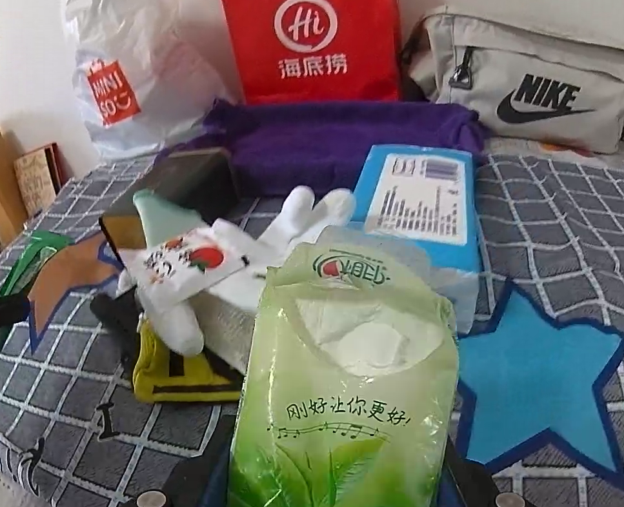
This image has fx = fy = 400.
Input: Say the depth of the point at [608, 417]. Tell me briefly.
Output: Maybe 16.8 cm.
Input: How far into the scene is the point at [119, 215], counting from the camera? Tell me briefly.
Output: 31.1 cm from the camera.
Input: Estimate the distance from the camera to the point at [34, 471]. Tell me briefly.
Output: I'd estimate 18.7 cm.
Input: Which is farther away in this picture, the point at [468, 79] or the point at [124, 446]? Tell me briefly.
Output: The point at [468, 79] is farther.
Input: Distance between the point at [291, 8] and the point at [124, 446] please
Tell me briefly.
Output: Best guess: 52.5 cm.
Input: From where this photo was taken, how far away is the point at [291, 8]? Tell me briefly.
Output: About 46.4 cm from the camera.
